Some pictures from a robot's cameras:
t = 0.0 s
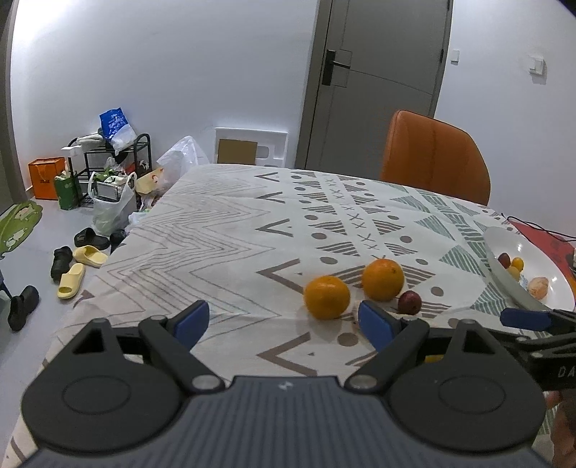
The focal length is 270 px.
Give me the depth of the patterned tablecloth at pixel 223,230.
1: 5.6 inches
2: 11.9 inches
2
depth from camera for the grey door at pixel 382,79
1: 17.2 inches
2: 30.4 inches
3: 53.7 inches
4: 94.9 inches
3
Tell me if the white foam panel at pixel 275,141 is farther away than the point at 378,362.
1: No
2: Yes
2
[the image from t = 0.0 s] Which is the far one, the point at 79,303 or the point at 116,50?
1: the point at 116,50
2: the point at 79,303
1
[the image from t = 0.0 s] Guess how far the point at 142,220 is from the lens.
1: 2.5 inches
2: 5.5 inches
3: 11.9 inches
3
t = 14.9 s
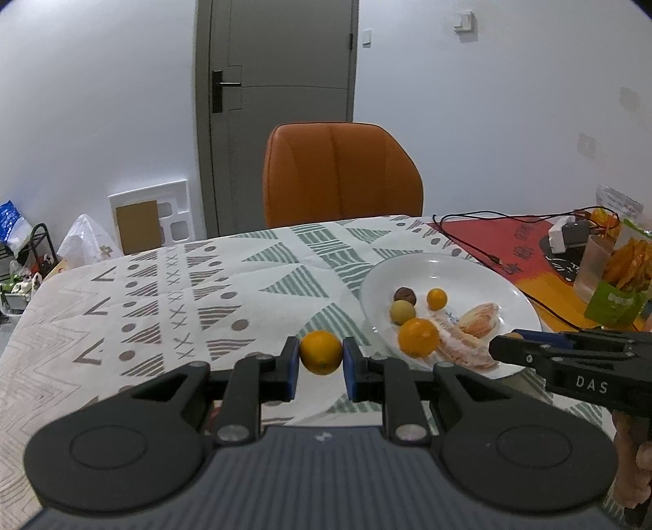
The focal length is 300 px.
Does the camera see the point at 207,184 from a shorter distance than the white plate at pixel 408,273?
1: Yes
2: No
2
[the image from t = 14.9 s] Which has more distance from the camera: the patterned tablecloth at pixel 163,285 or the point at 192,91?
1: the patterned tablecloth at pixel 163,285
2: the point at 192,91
2
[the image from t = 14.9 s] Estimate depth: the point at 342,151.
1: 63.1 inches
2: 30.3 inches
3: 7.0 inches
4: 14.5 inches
2
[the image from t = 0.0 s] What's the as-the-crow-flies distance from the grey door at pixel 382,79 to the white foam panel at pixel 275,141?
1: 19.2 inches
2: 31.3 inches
2
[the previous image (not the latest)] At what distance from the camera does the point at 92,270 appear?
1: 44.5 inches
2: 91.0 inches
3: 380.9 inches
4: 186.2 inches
1
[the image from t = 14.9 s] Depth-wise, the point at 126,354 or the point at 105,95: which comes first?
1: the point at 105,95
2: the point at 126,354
2
